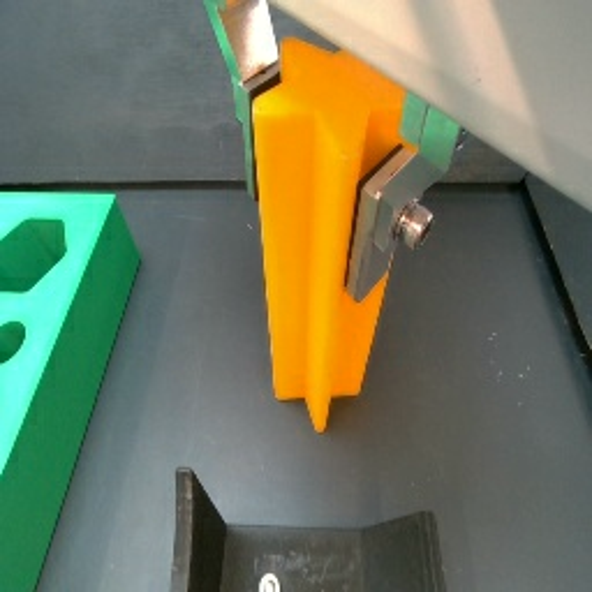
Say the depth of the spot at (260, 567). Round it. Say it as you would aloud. Eighteen centimetres.
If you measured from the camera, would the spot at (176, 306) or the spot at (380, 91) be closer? The spot at (380, 91).
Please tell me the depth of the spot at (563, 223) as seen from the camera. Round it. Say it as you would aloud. Twenty-six centimetres.
